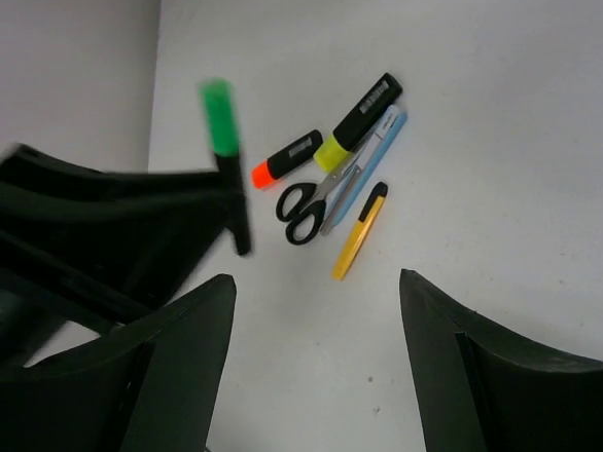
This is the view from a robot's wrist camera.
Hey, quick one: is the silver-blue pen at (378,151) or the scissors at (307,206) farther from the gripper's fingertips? The scissors.
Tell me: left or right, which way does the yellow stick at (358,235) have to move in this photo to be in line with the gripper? Left.
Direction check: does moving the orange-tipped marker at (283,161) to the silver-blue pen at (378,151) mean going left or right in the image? Right.
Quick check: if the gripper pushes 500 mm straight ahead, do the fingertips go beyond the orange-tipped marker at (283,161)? Yes.
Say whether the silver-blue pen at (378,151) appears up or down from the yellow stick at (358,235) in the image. Up.
